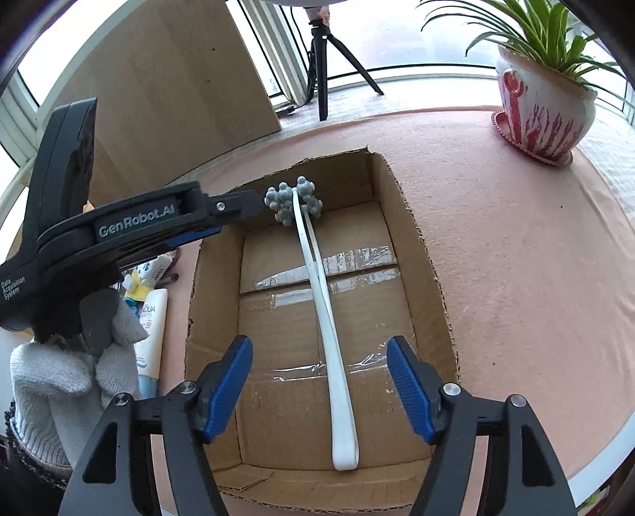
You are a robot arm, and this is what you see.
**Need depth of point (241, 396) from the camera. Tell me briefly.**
The depth is 191 mm.

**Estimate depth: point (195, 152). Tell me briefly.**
398 mm, roughly.

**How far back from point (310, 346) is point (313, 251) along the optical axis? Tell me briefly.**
It's 32 mm deeper.

